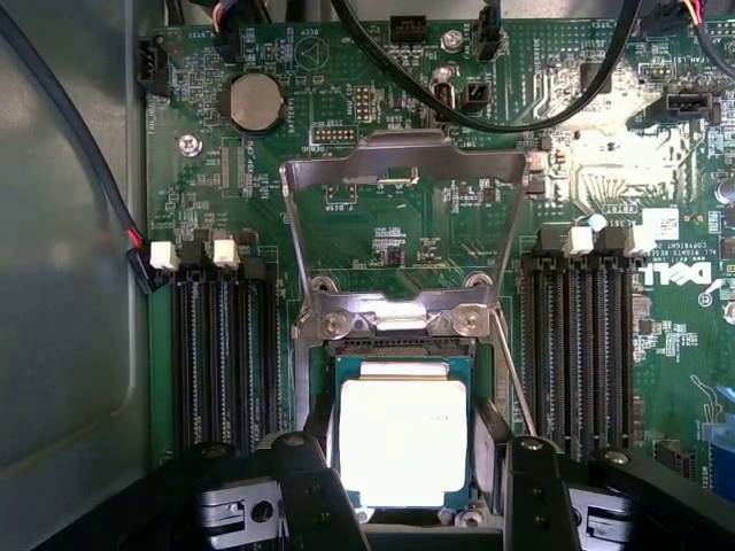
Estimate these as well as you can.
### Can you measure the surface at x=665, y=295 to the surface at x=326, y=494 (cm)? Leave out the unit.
14.3

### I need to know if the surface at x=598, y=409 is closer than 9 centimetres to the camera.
no

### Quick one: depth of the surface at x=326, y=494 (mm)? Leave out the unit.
84

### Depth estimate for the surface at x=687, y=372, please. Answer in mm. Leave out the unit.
162

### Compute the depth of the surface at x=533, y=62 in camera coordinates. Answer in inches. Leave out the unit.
6.4

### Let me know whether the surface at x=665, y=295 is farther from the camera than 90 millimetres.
yes

